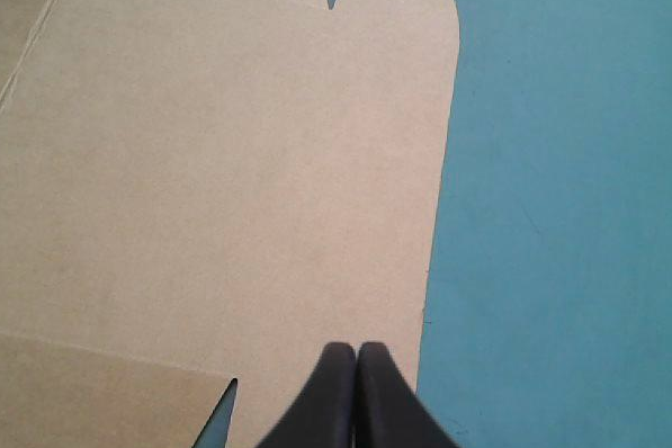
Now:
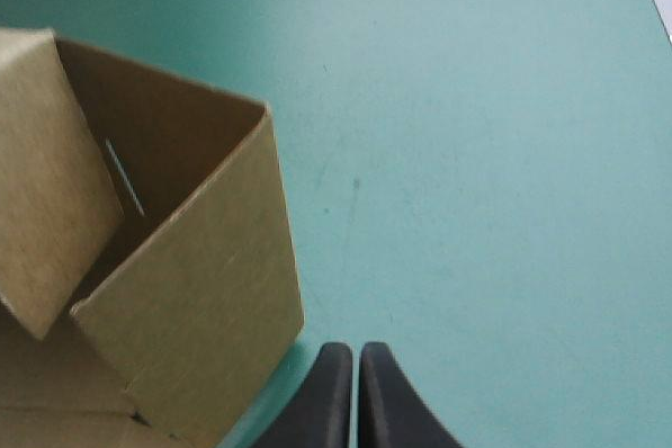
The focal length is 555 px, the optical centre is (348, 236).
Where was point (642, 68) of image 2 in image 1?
out of view
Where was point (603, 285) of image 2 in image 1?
[578, 164]
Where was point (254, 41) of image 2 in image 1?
out of view
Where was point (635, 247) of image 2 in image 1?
[616, 129]
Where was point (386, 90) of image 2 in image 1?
out of view
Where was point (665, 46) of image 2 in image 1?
out of view
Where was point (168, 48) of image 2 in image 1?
out of view
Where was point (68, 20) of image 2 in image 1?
out of view
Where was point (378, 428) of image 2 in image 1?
on the gripper
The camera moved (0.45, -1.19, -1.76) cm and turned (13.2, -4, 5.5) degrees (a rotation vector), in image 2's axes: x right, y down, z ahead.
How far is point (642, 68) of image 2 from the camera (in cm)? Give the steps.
Match in image 1: out of view, so can't triangulate
Depth ≈ 54.7 cm
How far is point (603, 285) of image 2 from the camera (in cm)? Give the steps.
Match in image 1: (578, 164)
Lens distortion: small
Corrected for the turn = (578, 164) rotated by (-13.2, 4, -5.5) degrees = (621, 268)
Shift in x = 621 - 603 = 18 px
Pixels from centre = 621 - 348 = 273 px
Depth = (focal length * move right - pixels from centre * move ahead) / shift = (555 * 0.45 - 273 * (-1.76)) / 18 = (249.75 - (-480.48)) / 18 = 730.23 / 18 = 40.6 cm
